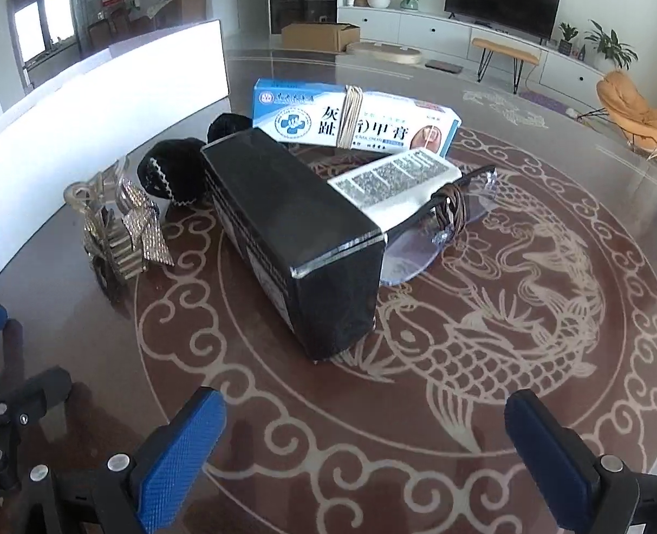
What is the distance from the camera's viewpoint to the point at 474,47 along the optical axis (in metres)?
1.998

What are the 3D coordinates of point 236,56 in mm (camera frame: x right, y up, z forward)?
(-182, 397, 521)

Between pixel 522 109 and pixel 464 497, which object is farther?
pixel 522 109

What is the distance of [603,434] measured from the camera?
0.329 feet

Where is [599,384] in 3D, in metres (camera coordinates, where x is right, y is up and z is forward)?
(0.134, -0.057, 0.117)

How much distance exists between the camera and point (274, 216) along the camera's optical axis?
4.27 inches

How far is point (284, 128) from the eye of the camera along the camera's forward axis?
0.695ft

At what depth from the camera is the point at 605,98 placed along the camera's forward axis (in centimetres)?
113.5

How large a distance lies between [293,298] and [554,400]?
0.406ft

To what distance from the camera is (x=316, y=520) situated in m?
0.094

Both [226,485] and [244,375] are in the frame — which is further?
[244,375]

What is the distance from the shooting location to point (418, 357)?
136 millimetres

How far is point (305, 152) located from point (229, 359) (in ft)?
0.560

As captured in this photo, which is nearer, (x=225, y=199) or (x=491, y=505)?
(x=491, y=505)

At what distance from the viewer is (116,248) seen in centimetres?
16.4

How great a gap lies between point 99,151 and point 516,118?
1.444 ft

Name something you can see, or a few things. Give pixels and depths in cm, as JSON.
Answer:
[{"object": "black box", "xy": [298, 242], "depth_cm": 10.0}, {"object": "blue-and-white cream carton", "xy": [358, 121], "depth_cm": 20.9}, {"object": "small silver-topped box", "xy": [393, 177], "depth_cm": 19.3}]

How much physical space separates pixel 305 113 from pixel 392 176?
72 mm
